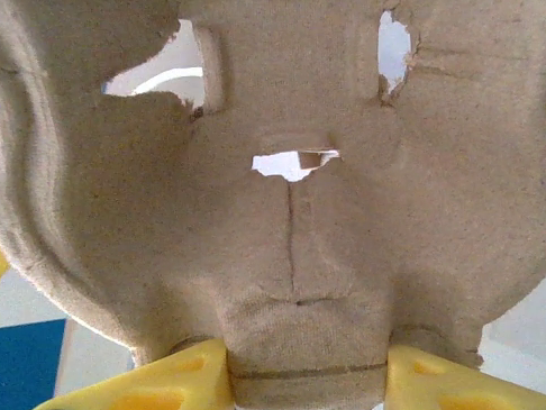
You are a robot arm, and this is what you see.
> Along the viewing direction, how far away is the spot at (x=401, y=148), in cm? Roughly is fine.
Around 9 cm.
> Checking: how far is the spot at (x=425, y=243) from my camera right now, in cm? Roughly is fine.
Around 9 cm.
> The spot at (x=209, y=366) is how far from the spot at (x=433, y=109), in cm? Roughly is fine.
Around 6 cm.
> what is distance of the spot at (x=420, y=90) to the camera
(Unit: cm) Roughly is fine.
Around 9 cm.
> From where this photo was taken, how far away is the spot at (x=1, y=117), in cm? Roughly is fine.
Around 7 cm.
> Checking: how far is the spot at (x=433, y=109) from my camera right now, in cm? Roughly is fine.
Around 8 cm.
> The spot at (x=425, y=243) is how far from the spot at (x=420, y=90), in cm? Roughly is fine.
Around 3 cm.
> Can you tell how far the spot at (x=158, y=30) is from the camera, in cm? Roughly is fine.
Around 9 cm.
